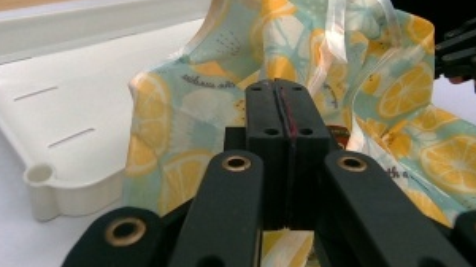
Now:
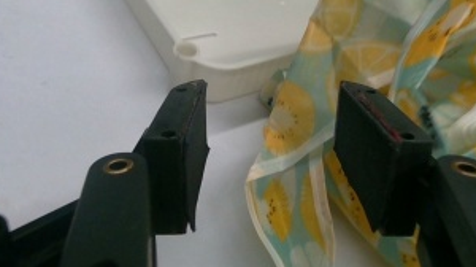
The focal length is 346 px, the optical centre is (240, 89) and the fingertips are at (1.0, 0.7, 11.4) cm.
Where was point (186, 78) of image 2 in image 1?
[46, 202]
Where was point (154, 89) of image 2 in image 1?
[17, 216]
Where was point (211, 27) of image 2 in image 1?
[88, 122]
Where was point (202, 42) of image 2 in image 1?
[73, 145]
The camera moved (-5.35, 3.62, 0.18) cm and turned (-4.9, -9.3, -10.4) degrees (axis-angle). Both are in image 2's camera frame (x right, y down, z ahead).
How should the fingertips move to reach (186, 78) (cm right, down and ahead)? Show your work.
In image 1: (46, 202)
Lens distortion: small
Corrected for the turn = (46, 202) rotated by (4.9, 9.3, 10.4) degrees = (104, 135)
Shift in x = 104 − 186 = -82 px
Pixels from centre = 104 − 240 = -136 px
Depth = (focal length × move right − pixels from centre × move ahead) ÷ shift = (346 × (-5.35) − (-136) × 0.18) ÷ (-82) = (-1851.1 − (-24.48)) ÷ (-82) = -1826.62 ÷ (-82) = 22.3 cm
Right of the camera = (x − centre x) × depth ÷ focal length = (186 − 240) × 22.3 ÷ 346 = -3.5 cm
Down from the camera = (y − centre y) × depth ÷ focal length = (78 − 89) × 22.3 ÷ 346 = -0.7 cm
From the fingertips = (right, down, depth) − fingertips = (-3.5, -0.7, 22.3) − (1.0, 0.7, 11.4) = (-4.5, -1.4, 10.9) cm
If I closed now, would that point be between the fingertips? no
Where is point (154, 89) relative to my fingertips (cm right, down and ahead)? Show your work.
In image 1: (17, 216)
Lens distortion: small
Corrected for the turn = (17, 216) rotated by (4.9, 9.3, 10.4) degrees = (79, 141)
Shift in x = 79 − 154 = -75 px
Pixels from centre = 79 − 240 = -161 px
Depth = (focal length × move right − pixels from centre × move ahead) ÷ shift = (346 × (-5.35) − (-161) × 0.18) ÷ (-75) = (-1851.1 − (-28.98)) ÷ (-75) = -1822.12 ÷ (-75) = 24.3 cm
Right of the camera = (x − centre x) × depth ÷ focal length = (154 − 240) × 24.3 ÷ 346 = -6.0 cm
Down from the camera = (y − centre y) × depth ÷ focal length = (89 − 89) × 24.3 ÷ 346 = 0.0 cm
From the fingertips = (right, down, depth) − fingertips = (-6.0, 0.0, 24.3) − (1.0, 0.7, 11.4) = (-7.0, -0.7, 12.9) cm
If I closed now, would that point be between the fingertips? no
